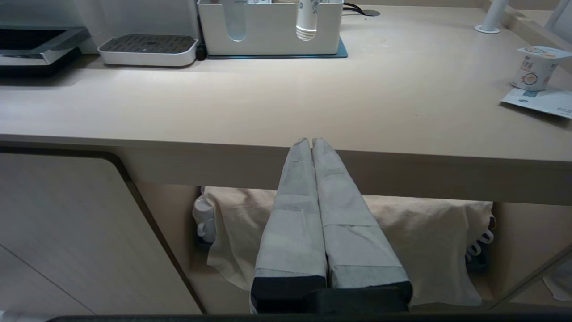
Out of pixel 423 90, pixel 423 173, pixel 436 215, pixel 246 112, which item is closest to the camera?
pixel 423 173

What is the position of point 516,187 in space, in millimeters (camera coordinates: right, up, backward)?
(339, -32, -429)

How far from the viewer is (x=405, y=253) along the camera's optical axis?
2.376 ft

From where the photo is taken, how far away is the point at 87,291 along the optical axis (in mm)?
865

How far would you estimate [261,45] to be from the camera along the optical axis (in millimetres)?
595

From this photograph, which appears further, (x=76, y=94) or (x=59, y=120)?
(x=76, y=94)

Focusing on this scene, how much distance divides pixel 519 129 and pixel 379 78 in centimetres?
23.6

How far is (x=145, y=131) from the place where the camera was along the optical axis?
0.432 metres

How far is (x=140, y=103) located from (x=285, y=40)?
30.1 centimetres

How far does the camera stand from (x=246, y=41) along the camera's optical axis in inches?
23.21

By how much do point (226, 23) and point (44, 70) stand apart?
13.87 inches

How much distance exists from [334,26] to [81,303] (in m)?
1.116

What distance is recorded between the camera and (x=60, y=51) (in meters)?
0.523

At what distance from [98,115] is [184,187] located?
283mm

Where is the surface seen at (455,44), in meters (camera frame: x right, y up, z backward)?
(0.387, 0.276, -0.665)

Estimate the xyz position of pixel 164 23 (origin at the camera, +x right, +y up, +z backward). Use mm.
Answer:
(-257, 298, -613)

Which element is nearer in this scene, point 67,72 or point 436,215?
point 67,72

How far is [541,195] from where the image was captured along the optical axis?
437 mm

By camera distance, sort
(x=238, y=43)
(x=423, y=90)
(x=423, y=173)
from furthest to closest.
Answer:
(x=238, y=43) > (x=423, y=90) > (x=423, y=173)

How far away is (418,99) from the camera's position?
0.497 m

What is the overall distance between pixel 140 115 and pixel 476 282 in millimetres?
870

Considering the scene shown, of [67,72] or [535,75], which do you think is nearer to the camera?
[535,75]

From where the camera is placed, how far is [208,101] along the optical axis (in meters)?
0.492
